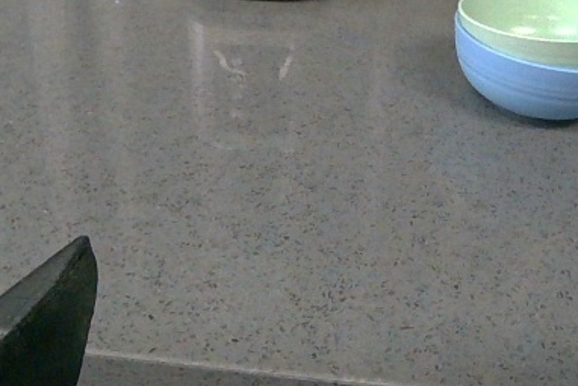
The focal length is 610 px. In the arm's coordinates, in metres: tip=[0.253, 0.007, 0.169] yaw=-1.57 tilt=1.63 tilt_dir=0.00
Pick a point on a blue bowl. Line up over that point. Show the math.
Blue bowl: pixel (522, 87)
Where the gripper would land: below the image
Gap right in the image: about 0.150 m
Gap up in the image: about 0.282 m
Image right, in the arm's axes = (cos(yaw), sin(yaw)) = (cos(-1.57), sin(-1.57)) = (0.001, -1.000)
Image up, in the arm's axes = (-sin(yaw), cos(yaw)) = (1.000, 0.001)
Move = gap right * image right + gap up * image up = 0.150 * (0.001, -1.000) + 0.282 * (1.000, 0.001) = (0.282, -0.150) m
New position = tip + move = (0.253, 0.007) + (0.282, -0.150) = (0.535, -0.143) m
Distance to move = sqrt(0.282^2 + (-0.150)^2) = 0.319 m
Already lined up (within 0.02 m)? 0.319 >= 0.02, so no
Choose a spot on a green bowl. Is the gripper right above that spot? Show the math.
Green bowl: pixel (574, 24)
Where the gripper would land: below the image
Gap right in the image: about 0.217 m
Gap up in the image: about 0.365 m
Image right, in the arm's axes = (cos(yaw), sin(yaw)) = (cos(-1.57), sin(-1.57)) = (0.001, -1.000)
Image up, in the arm's axes = (-sin(yaw), cos(yaw)) = (1.000, 0.001)
Move = gap right * image right + gap up * image up = 0.217 * (0.001, -1.000) + 0.365 * (1.000, 0.001) = (0.365, -0.217) m
New position = tip + move = (0.253, 0.007) + (0.365, -0.217) = (0.618, -0.210) m
Distance to move = sqrt(0.365^2 + (-0.217)^2) = 0.425 m
Lined up (within 0.02 m)? 0.425 >= 0.02, so no
